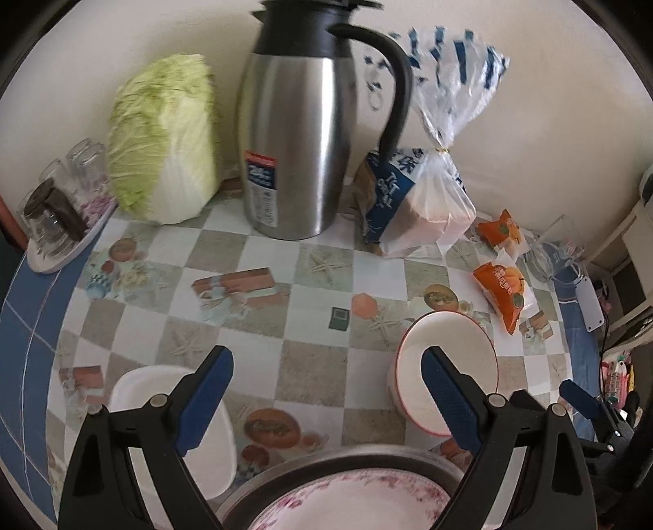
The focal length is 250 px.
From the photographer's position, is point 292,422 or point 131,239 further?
point 131,239

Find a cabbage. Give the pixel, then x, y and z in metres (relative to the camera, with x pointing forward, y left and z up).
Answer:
[163,139], at (0.169, 0.150, 0.131)

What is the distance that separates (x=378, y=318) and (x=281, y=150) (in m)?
0.20

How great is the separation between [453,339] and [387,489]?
6.18 inches

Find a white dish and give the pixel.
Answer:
(209, 456)

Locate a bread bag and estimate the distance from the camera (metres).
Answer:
[412, 196], 0.225 metres

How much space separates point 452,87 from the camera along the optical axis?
5.66 inches

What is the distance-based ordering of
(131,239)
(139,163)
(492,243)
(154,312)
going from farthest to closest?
1. (492,243)
2. (131,239)
3. (154,312)
4. (139,163)

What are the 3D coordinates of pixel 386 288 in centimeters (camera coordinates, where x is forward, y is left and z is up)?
(29.1, -7.2, -1.0)

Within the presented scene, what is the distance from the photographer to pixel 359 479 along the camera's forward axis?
0.15 metres

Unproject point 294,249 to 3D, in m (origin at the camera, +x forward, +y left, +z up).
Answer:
(0.302, 0.038, 0.037)

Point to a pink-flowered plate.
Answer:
[351, 506]

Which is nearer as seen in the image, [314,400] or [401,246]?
[314,400]

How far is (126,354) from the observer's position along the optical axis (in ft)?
0.67

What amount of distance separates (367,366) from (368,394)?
30 mm

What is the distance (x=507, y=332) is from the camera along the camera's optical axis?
0.28 metres

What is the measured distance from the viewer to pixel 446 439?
0.21 m

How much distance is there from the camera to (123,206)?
21.1 cm

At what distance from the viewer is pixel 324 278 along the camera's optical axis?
0.942 ft

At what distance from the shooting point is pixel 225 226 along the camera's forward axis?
12.09 inches

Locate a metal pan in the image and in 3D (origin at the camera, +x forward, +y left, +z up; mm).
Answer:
(327, 461), at (144, -1, -129)

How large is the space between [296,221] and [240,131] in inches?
4.81

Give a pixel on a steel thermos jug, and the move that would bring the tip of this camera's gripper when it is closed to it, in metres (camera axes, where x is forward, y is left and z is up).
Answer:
[298, 135], offset (0.066, 0.024, 0.165)
